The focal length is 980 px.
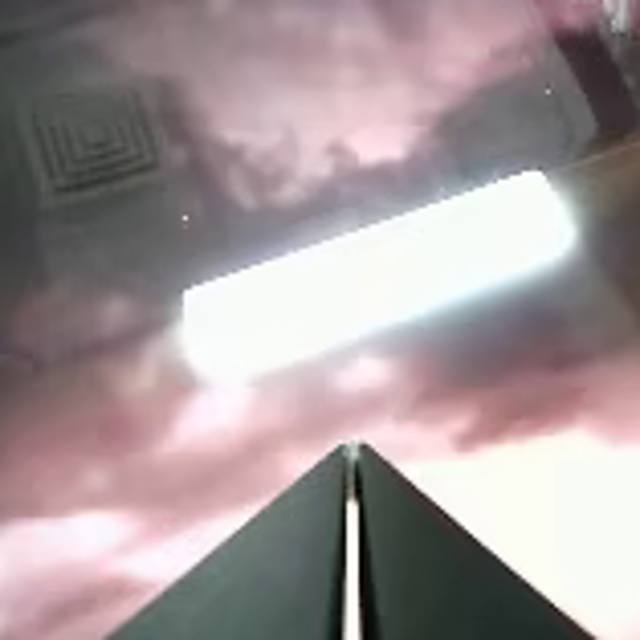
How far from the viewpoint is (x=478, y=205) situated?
0.561 m

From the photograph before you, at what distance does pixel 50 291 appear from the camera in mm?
530

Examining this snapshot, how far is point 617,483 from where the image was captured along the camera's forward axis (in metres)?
0.510

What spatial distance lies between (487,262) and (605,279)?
6.7 cm

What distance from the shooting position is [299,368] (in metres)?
0.522

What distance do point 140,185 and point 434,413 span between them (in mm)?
208

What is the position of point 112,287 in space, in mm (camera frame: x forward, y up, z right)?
(532, 18, -113)

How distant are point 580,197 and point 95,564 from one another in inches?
13.18

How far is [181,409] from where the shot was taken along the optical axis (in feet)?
1.678

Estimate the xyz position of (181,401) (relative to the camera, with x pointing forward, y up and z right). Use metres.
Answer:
(0.513, -0.043, -0.073)

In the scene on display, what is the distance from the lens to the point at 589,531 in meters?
0.501

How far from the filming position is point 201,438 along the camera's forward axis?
507 mm

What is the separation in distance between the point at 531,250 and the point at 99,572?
29.0cm

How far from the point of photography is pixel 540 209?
0.562 meters

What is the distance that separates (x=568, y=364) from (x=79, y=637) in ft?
0.949

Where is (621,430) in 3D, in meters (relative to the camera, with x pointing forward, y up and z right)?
(0.520, -0.059, 0.161)

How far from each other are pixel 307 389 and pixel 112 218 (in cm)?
14.6

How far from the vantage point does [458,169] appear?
56.8 centimetres
